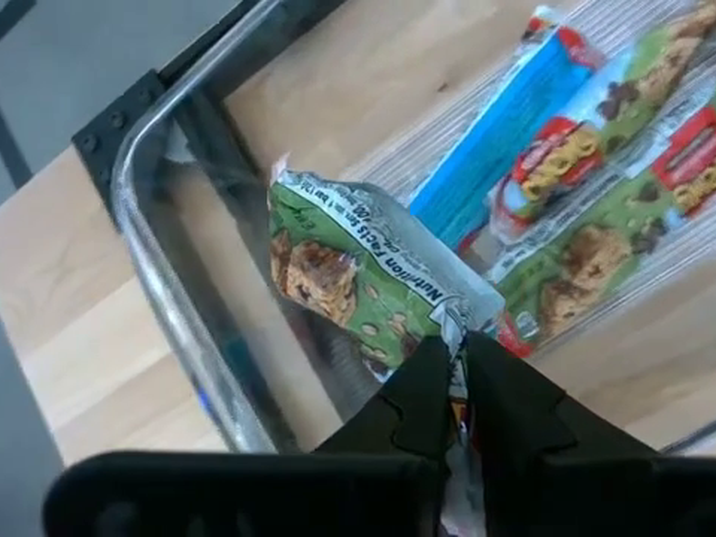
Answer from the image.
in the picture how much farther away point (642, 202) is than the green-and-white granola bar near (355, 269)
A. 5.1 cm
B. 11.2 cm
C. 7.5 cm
A
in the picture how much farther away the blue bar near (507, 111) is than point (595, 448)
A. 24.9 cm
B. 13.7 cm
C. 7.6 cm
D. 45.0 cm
B
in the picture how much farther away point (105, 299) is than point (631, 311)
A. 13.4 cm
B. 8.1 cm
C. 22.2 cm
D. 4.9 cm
B
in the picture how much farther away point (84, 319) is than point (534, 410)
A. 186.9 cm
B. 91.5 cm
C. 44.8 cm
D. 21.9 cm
D
